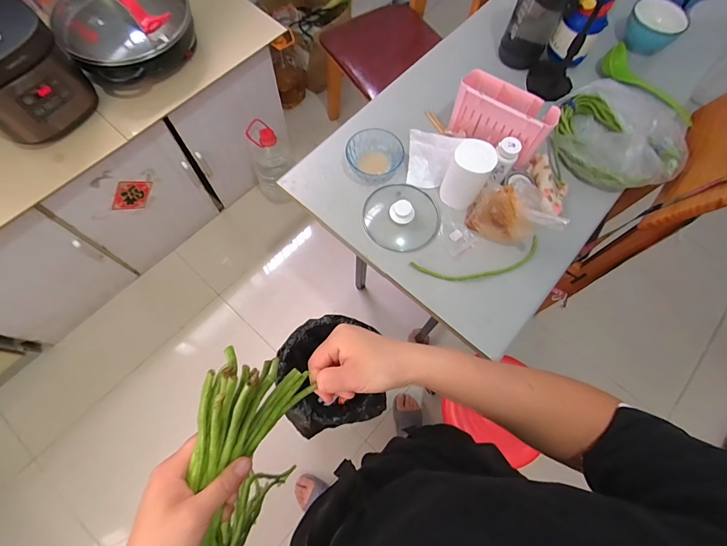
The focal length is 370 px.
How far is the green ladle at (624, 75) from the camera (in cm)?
90.0
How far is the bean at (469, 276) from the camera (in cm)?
74.4
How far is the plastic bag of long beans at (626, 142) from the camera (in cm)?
83.9
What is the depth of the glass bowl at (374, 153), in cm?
81.4
